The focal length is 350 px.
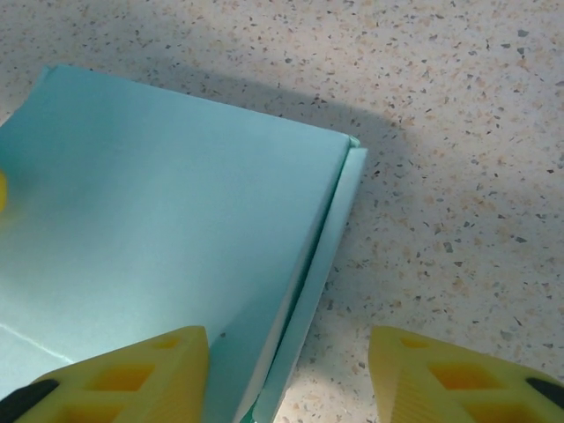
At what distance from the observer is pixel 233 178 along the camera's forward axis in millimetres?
120

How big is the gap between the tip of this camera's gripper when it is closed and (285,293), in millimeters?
15

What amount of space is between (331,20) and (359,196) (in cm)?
9.6

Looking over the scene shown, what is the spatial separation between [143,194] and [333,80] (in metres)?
0.109

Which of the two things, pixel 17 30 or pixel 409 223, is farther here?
pixel 17 30

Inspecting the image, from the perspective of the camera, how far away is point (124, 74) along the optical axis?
0.203 meters

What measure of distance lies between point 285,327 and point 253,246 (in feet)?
0.089

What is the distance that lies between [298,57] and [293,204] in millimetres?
103

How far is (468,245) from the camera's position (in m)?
0.145

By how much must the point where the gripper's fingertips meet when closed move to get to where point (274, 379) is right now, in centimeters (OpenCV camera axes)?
(-0.4, 1.5, 1.1)

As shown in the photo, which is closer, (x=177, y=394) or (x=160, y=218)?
(x=177, y=394)

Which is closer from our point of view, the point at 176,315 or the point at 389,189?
the point at 176,315

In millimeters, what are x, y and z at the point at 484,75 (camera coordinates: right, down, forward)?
(93, -65, 158)

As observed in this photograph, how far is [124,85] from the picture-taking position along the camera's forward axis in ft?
0.472

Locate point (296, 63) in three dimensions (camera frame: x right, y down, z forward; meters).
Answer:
(0.007, -0.079, 0.180)

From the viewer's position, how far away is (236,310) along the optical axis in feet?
0.332

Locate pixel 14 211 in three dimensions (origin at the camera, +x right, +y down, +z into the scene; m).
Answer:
(-0.097, -0.001, 0.124)

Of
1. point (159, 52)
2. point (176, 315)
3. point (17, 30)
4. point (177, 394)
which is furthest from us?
point (17, 30)

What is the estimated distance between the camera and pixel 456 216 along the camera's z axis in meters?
0.149

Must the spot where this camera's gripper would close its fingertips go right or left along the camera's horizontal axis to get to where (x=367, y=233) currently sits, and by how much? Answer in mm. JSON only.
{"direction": "right", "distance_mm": 36}

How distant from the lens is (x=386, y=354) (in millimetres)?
80

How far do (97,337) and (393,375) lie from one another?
0.085 metres

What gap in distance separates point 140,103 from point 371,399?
0.505 feet

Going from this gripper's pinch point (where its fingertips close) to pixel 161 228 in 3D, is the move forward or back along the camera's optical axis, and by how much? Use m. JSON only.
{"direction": "forward", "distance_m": 0.022}

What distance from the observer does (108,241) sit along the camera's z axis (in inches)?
4.55

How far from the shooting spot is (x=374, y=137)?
0.535ft

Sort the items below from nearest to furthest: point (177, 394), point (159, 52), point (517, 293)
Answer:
point (177, 394)
point (517, 293)
point (159, 52)
